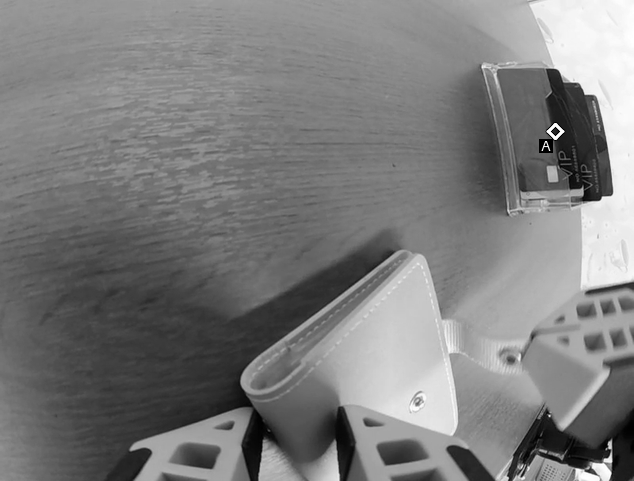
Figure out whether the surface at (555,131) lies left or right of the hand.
right

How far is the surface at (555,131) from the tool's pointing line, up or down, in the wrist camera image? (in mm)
81 millimetres up

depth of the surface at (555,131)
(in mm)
151 millimetres

